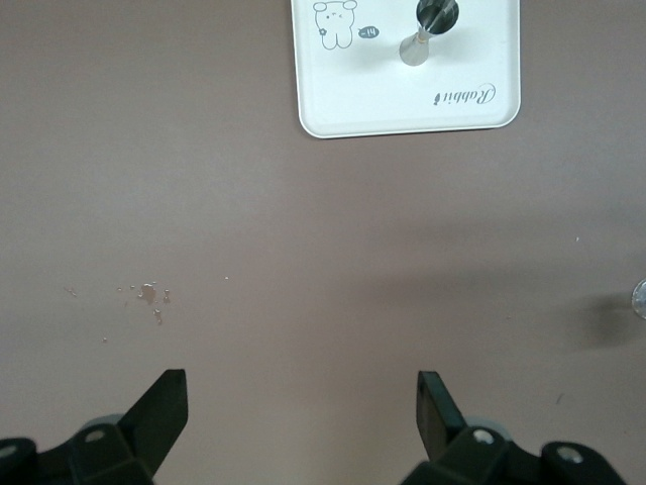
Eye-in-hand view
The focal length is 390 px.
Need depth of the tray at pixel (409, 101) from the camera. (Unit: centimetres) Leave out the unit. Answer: 54.5
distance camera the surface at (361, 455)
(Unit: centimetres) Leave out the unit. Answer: 61.1
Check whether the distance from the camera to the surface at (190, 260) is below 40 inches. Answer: yes
